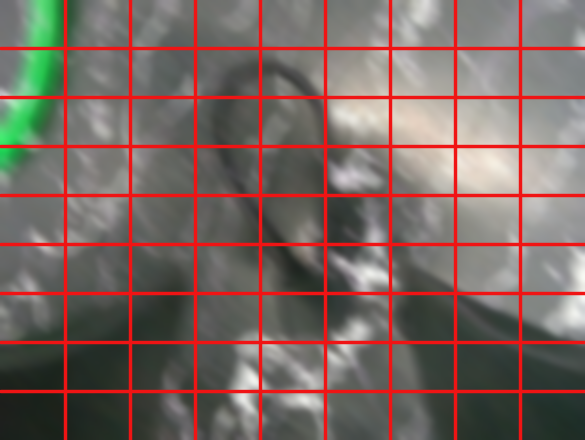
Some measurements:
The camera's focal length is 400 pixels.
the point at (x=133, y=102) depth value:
21 centimeters
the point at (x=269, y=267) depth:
21 centimeters
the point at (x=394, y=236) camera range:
20 centimeters
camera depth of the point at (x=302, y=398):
22 centimeters
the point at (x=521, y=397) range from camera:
7 centimeters
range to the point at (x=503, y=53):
18 centimeters
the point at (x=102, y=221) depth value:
23 centimeters
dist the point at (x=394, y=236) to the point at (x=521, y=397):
13 centimeters
